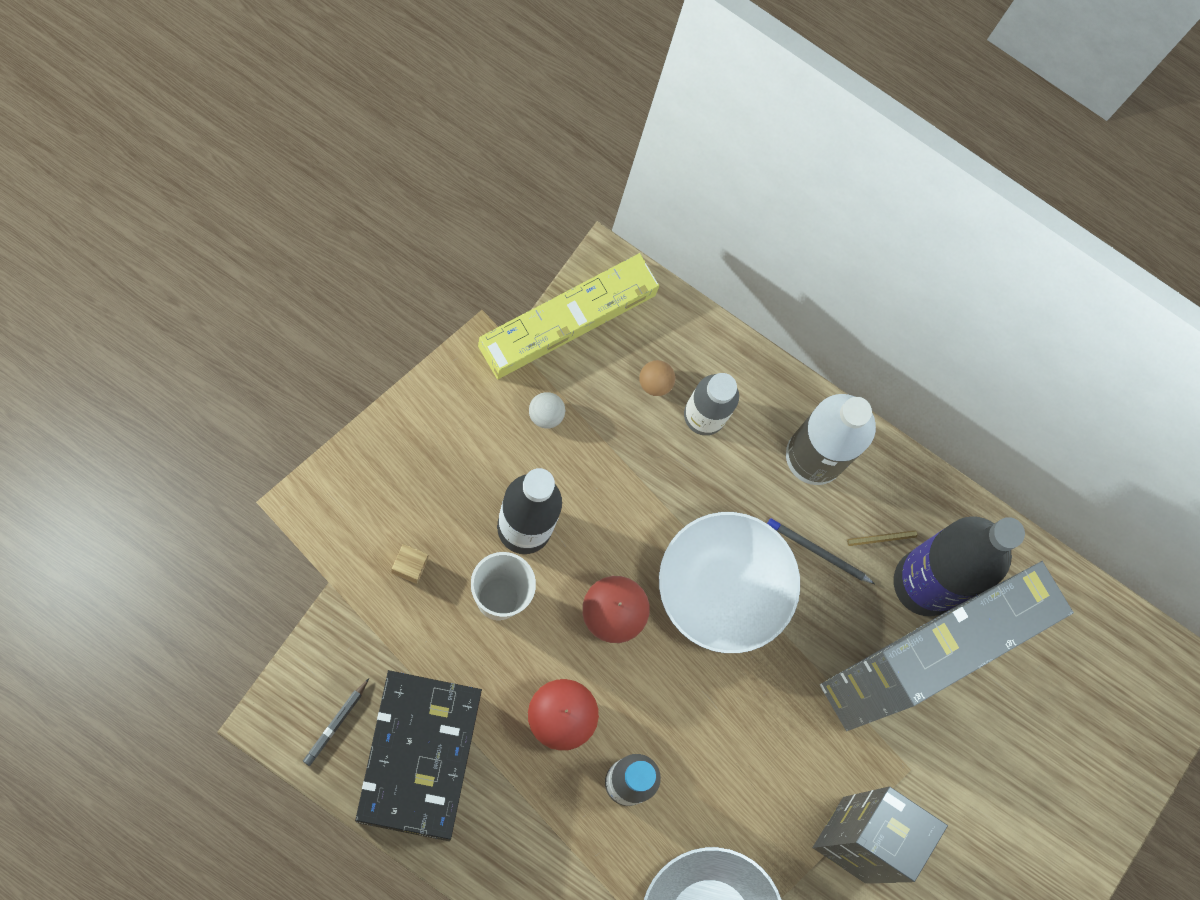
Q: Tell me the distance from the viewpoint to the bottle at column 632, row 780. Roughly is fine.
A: Maybe 2.0m.
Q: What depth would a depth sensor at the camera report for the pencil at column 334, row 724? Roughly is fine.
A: It's 2.0m away.
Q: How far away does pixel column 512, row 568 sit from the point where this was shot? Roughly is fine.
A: I'd estimate 2.1m.
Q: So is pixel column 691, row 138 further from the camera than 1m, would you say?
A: Yep.
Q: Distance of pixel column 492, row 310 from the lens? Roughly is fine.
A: 3.1m, roughly.
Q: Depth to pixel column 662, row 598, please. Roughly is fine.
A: The camera is 2.1m from pixel column 662, row 598.
